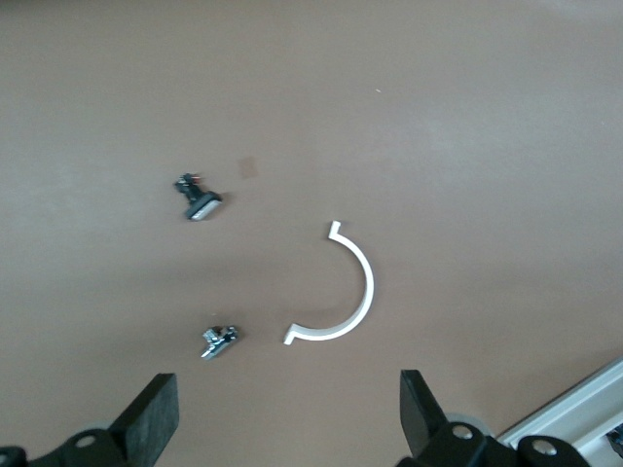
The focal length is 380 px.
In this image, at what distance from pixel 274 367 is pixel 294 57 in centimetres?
45.4

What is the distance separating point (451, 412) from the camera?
57.9 centimetres

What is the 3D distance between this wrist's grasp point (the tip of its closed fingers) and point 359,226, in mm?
402

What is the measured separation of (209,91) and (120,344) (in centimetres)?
40.2

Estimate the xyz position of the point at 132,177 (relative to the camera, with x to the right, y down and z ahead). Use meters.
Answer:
(-0.265, -0.088, 0.547)

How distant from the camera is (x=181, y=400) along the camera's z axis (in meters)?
0.582

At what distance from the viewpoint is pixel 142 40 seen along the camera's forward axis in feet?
1.731

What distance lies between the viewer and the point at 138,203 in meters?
0.551

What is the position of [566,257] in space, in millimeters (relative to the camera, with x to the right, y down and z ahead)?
(370, 29, 551)

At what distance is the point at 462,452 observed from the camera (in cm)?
9.5

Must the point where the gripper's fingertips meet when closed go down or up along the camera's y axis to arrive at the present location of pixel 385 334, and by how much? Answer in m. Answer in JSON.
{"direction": "down", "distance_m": 0.083}

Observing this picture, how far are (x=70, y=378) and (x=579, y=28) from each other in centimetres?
90.7

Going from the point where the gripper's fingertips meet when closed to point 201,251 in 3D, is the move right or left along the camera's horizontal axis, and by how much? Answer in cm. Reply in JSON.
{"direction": "left", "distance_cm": 15.6}

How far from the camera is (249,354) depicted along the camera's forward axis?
0.573 m

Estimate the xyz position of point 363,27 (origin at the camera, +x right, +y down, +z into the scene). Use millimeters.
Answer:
(68, -293, 523)

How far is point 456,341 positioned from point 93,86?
0.649 m

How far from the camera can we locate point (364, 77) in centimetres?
53.0

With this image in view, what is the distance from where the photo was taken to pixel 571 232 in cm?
54.7

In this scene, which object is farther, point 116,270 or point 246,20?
point 116,270

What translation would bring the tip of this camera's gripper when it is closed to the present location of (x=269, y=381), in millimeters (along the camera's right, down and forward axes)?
(-59, 159, 413)

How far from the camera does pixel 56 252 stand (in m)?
0.561

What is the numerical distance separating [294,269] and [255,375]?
17.5cm

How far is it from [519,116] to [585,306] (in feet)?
0.983
